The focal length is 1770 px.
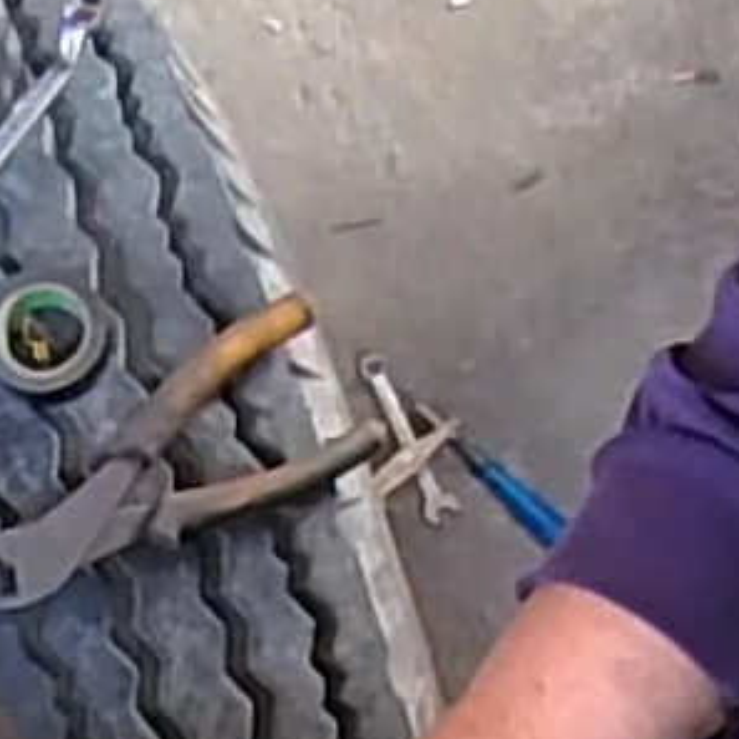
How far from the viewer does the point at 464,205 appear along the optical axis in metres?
1.562

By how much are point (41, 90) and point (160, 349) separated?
131 millimetres

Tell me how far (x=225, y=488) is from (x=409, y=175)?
929 mm

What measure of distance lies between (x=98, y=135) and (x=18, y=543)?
188 mm

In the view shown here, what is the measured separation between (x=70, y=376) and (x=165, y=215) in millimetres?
94

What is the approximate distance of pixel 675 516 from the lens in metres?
0.397

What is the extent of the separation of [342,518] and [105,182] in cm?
16.9

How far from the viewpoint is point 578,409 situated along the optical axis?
1469 millimetres

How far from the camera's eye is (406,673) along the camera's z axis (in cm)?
73.6

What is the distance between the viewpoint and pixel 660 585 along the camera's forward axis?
1.290ft

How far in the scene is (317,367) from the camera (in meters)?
0.758

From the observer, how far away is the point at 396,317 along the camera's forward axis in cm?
150.2

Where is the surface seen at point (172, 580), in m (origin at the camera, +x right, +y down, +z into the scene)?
(-0.076, 0.082, 0.677)

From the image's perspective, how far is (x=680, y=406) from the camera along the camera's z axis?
408 millimetres

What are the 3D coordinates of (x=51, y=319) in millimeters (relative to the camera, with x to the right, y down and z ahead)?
(-125, -19, 694)

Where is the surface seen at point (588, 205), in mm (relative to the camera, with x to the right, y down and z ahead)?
(189, -141, 1559)

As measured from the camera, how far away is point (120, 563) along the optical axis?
67.2cm
